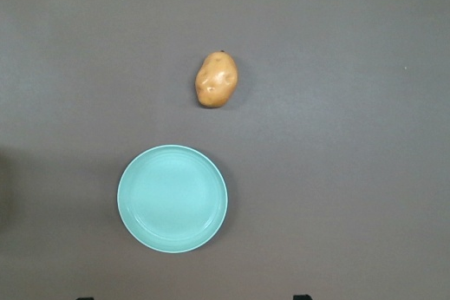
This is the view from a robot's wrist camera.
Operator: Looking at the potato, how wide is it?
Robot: about 7 cm
